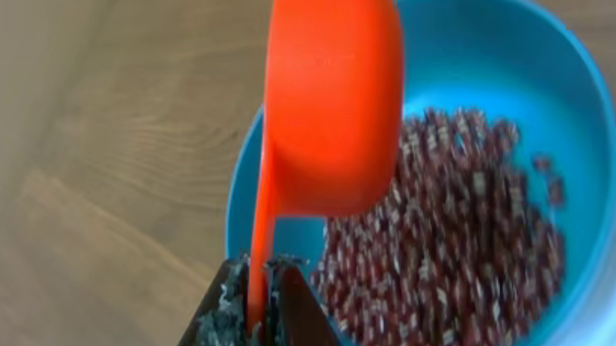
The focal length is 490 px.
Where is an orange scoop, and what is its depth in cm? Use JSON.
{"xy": [334, 49], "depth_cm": 9.7}
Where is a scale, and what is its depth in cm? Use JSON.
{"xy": [610, 343], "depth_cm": 17.7}
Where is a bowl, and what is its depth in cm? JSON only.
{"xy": [498, 61], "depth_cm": 22.1}
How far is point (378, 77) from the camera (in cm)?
9.7
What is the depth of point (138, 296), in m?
0.445
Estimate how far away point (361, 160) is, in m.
0.098
